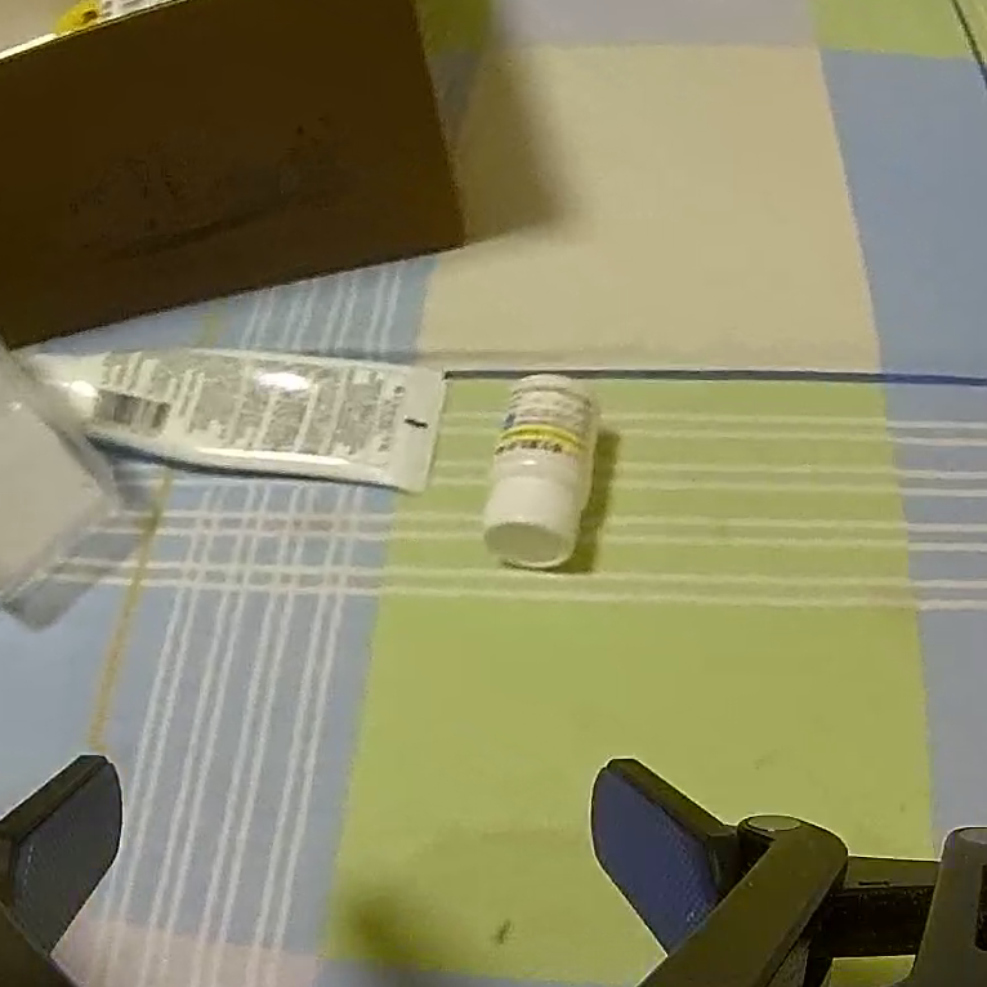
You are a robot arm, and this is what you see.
To get the white printed sachet near (280, 414) sliding toward the small white bottle near (545, 470), which side of it do I hit, left or right, camera view?

Left.

If a tool must reach the small white bottle near (545, 470) from the side facing the white printed sachet near (280, 414), is that right or left, from the camera's view?

Left.

